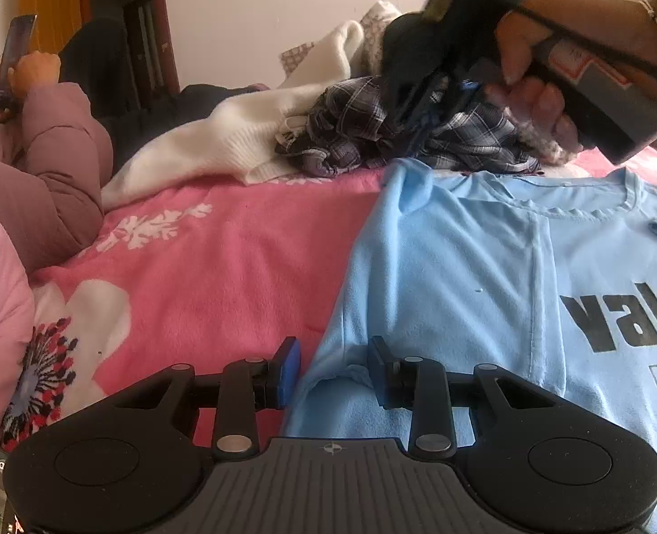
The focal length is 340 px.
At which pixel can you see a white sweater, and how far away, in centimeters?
[225,147], 33.0 centimeters

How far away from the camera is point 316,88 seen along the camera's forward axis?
0.328 m

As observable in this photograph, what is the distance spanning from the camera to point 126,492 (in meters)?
0.041

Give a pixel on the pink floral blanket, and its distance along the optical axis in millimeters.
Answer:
(225,277), 213 millimeters

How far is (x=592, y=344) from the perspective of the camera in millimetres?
134

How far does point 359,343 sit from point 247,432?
0.088 meters

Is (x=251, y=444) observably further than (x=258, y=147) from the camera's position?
No

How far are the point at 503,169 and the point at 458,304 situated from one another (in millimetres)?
229

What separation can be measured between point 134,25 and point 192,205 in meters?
1.979

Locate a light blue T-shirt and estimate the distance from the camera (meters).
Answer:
(459, 264), 0.191 meters

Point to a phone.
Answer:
[14, 62]

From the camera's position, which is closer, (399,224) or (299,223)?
(399,224)

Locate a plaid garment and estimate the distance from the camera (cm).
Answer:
[369,124], 30.0 cm

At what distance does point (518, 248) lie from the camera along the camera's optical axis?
0.203 m

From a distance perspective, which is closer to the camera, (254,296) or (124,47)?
(254,296)

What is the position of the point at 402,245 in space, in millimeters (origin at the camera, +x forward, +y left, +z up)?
(205, -46, 13)

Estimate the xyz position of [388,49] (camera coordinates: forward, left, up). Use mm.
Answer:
(151, -31, 116)

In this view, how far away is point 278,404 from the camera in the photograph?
9.8 cm

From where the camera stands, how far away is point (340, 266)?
0.210 m

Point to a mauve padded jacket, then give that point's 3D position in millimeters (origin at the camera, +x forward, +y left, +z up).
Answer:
(54, 164), at (249, 281, 105)

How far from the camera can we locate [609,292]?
0.161 metres

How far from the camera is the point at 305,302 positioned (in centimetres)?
18.9

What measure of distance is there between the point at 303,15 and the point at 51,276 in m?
1.549
